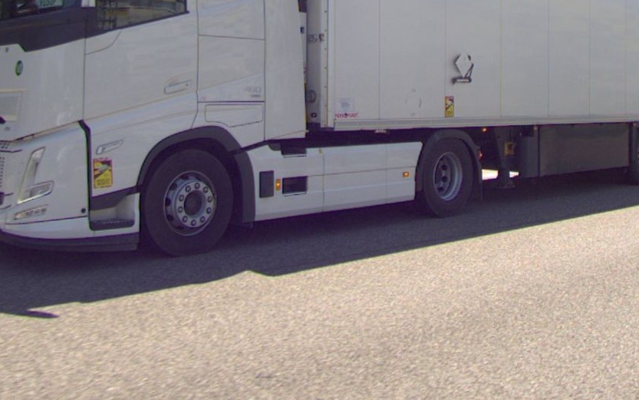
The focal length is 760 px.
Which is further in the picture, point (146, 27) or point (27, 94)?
point (27, 94)

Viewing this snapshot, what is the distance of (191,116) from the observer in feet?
23.0

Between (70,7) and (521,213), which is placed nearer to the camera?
(70,7)

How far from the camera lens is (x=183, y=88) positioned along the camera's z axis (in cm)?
695

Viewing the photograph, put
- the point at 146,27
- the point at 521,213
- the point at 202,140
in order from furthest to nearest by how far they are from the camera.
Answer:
the point at 521,213, the point at 202,140, the point at 146,27

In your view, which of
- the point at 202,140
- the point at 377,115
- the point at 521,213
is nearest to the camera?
the point at 202,140

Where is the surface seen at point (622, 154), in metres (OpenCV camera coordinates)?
(4.96, -0.73, 12.67)

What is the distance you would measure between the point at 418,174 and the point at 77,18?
4434 mm

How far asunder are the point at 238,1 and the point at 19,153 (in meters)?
2.70

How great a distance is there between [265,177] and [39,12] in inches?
119

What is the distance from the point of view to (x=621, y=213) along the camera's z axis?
32.4 ft

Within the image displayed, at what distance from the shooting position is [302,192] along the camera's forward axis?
8026 millimetres

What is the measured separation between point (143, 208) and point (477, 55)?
4.94 meters

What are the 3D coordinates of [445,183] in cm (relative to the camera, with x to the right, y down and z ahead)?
(155, -21, 957)

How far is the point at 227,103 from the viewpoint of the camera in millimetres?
7296

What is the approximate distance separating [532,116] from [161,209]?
596cm

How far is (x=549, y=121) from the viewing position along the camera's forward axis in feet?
35.9

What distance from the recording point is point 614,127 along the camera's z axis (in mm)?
12510

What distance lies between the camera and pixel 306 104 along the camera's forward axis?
7.98 meters

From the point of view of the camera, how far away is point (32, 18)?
310 inches

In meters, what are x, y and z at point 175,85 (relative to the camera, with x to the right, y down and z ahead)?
(-1.33, -1.01, 6.90)

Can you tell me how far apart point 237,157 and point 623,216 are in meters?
5.03

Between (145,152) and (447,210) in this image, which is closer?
(145,152)
